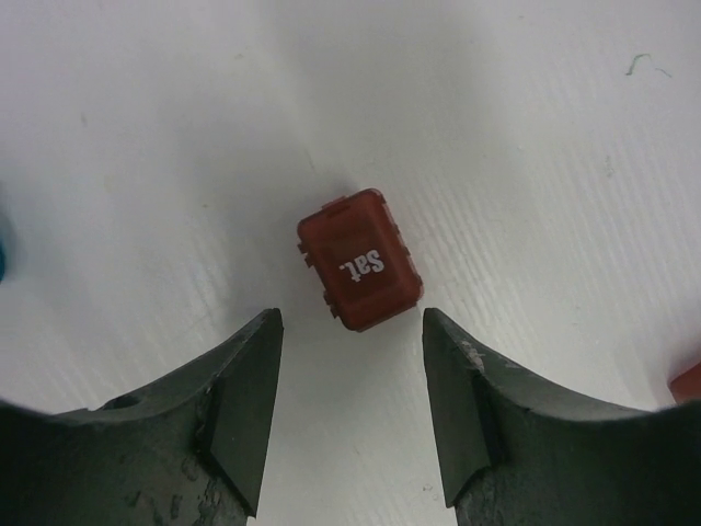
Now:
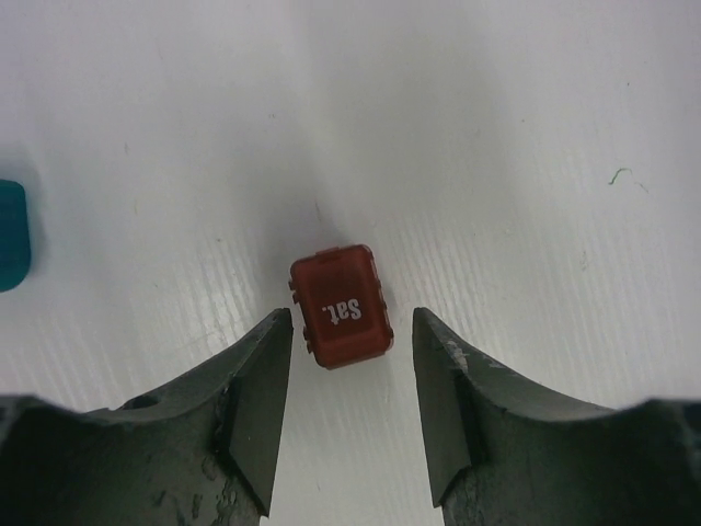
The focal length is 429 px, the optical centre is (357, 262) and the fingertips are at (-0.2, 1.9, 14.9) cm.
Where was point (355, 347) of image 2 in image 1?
[383, 303]
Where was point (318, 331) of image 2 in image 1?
[339, 293]
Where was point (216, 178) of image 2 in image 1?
[188, 139]
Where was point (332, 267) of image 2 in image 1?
[342, 220]
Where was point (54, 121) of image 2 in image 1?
out of view
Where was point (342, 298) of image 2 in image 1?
[359, 252]
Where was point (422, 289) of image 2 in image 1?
[436, 226]
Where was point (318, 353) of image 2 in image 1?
[344, 316]
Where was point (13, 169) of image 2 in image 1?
out of view
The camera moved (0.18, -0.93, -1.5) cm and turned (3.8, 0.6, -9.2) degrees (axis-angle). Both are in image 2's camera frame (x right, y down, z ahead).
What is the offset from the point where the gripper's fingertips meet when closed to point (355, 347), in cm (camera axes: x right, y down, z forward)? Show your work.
Same point in image 1: (383, 303)
Lens distortion: too large to triangulate
Depth by eye ≈ 14.4 cm
Right of the camera = (x − centre x) × depth ÷ focal length = (355 − 357) × 14.4 ÷ 429 = -0.1 cm
Down from the camera = (y − centre y) × depth ÷ focal length = (347 − 262) × 14.4 ÷ 429 = 2.9 cm
Offset = (right, down, depth) − fingertips = (-0.1, 2.9, 14.4) − (-0.2, 1.9, 14.9) = (0.1, 1.0, -0.5) cm
Would closing now pinch that exact spot? yes
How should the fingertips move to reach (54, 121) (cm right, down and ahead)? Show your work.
Same point in image 1: out of view, so can't triangulate
Depth by eye ≈ 14.9 cm
Right of the camera ≈ -10.7 cm
Down from the camera ≈ -5.0 cm
Offset = (right, down, depth) − fingertips = (-10.7, -5.0, 14.9) − (-0.2, 1.9, 14.9) = (-10.5, -6.9, 0.0) cm
Would closing now pinch that exact spot? no
